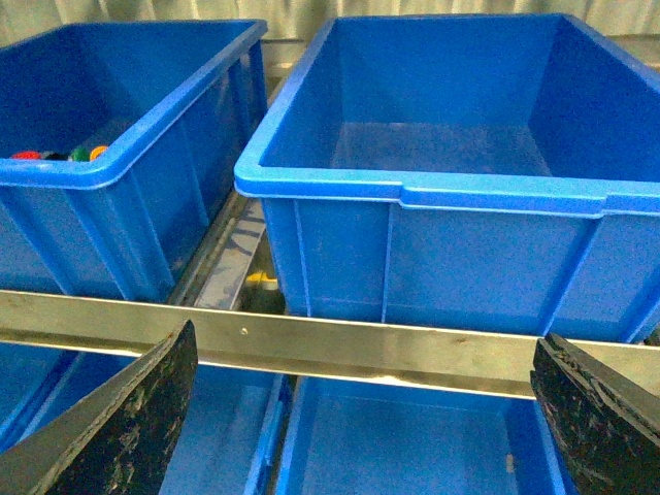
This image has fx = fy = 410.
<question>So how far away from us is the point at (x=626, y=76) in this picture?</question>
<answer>approximately 0.417 m</answer>
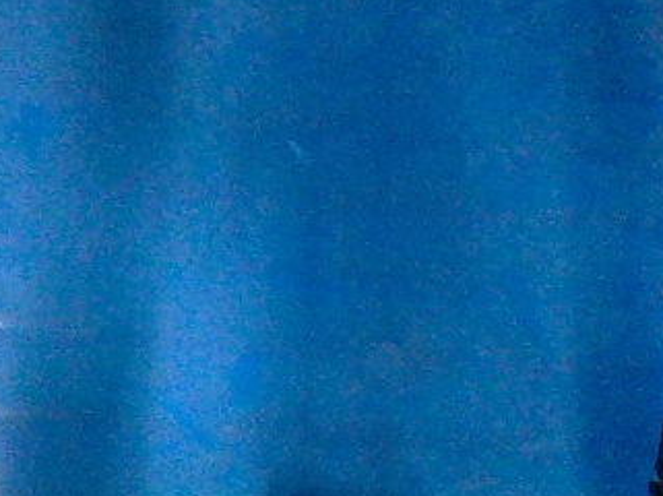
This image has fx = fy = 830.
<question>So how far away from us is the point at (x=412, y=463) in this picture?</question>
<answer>approximately 0.224 m</answer>
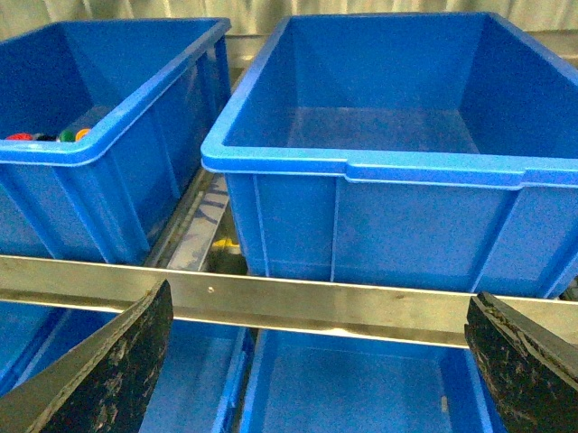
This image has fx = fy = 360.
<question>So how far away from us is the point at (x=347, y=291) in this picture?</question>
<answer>approximately 0.333 m</answer>
